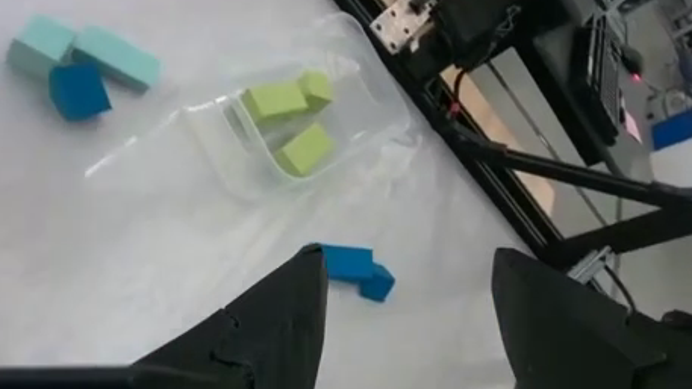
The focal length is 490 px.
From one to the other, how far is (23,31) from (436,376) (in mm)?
474

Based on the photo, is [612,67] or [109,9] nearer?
[109,9]

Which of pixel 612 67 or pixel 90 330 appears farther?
pixel 612 67

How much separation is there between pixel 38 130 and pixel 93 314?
0.442 feet

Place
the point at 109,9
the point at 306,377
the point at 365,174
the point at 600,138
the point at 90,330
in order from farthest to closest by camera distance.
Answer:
the point at 600,138 > the point at 365,174 > the point at 109,9 > the point at 90,330 > the point at 306,377

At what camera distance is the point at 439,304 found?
0.556 meters

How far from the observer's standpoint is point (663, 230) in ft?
2.013

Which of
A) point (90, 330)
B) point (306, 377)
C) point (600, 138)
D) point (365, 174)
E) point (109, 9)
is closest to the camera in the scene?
point (306, 377)

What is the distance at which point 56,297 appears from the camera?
1.065 ft

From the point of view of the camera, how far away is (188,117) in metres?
0.432

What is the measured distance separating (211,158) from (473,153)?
38.1cm

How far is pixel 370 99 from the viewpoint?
0.604 m

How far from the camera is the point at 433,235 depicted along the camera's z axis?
59.3 centimetres

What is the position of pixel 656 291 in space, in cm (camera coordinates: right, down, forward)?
(199.0, 62.2, 305.0)

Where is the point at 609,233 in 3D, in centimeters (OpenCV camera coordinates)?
(36.4, 5.5, 66.0)

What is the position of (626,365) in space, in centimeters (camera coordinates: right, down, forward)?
(3.5, 2.1, 5.9)

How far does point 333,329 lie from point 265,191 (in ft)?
0.464

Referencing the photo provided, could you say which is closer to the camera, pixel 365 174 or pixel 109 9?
pixel 109 9

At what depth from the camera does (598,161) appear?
0.942 m

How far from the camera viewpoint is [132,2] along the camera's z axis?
43.5 cm

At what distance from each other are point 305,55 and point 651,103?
190.29 inches

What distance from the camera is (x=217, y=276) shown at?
400 millimetres

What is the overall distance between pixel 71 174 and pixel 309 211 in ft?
0.681
